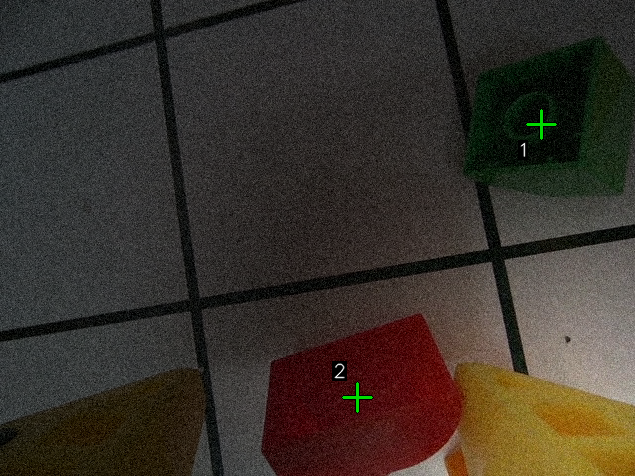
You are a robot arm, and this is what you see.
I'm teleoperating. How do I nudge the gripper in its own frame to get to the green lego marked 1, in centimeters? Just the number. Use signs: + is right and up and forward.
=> (6.0, 5.3, 4.3)
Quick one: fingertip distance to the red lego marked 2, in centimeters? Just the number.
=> 0.8
